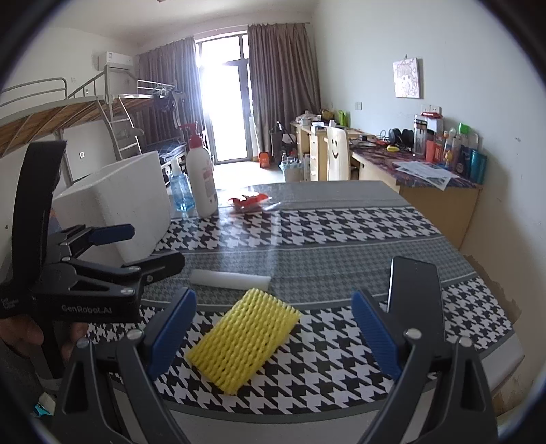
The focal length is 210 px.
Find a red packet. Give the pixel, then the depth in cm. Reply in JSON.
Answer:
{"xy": [249, 202], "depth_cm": 41.8}

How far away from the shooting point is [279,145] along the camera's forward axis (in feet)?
10.283

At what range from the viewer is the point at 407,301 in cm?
19.4

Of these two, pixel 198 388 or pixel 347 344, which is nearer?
pixel 198 388

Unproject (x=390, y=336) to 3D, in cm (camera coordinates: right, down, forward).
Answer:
(4.7, 4.2, 6.7)

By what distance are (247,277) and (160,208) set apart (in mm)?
235

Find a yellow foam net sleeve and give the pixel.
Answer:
[244, 336]

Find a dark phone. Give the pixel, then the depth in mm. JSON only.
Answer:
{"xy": [415, 287], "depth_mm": 209}

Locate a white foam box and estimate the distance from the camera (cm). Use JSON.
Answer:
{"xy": [119, 205], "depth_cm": 24.4}

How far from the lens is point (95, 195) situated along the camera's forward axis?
7.70 inches

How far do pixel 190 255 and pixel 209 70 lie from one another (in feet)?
13.445

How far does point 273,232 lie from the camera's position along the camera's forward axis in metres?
0.360

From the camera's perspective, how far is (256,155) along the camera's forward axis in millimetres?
3768

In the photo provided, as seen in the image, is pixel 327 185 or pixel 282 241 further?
pixel 327 185

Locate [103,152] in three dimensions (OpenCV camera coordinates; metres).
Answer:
(-2.580, -1.212, 2.204)

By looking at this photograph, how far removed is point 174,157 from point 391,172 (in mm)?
3263

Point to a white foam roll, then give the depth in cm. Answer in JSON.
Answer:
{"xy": [230, 278], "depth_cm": 25.7}

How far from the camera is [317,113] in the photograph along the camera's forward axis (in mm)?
3235

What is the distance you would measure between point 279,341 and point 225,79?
13.611 ft

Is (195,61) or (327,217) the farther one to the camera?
(195,61)

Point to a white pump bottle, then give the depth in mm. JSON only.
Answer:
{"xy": [203, 184], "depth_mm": 390}

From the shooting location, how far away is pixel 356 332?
0.190 m

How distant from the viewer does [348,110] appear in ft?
6.783
